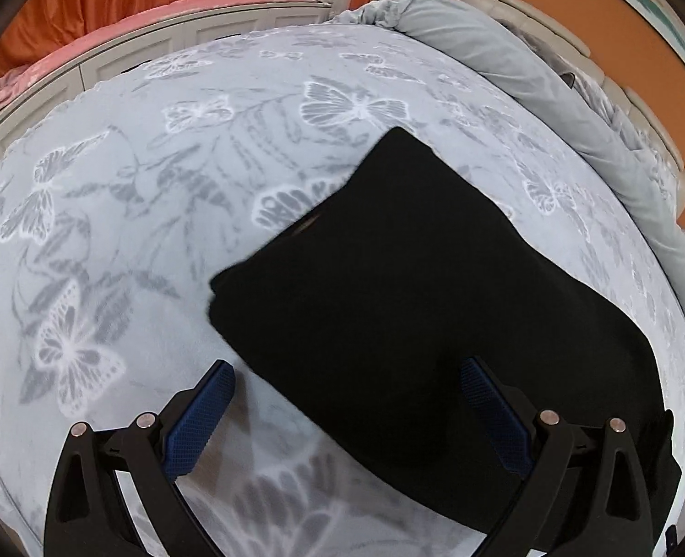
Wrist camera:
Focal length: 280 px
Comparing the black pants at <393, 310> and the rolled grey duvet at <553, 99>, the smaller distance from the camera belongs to the black pants.
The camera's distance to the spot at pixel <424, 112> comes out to 28.7 centimetres.
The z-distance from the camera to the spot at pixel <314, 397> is 11.6 centimetres.
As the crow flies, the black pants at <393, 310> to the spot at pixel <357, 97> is 25.0 centimetres.
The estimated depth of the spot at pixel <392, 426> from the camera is 11.5 centimetres.
